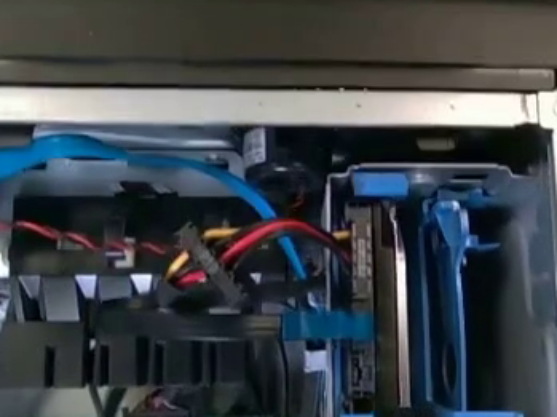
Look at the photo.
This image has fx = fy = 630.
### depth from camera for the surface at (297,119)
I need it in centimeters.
19 cm

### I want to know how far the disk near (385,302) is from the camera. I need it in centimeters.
19 cm

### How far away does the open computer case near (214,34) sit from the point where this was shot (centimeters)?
19 cm

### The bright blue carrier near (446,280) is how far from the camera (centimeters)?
22 cm

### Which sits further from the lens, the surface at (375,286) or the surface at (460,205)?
The surface at (460,205)

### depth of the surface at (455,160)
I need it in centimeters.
20 cm

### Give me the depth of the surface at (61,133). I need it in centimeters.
20 cm

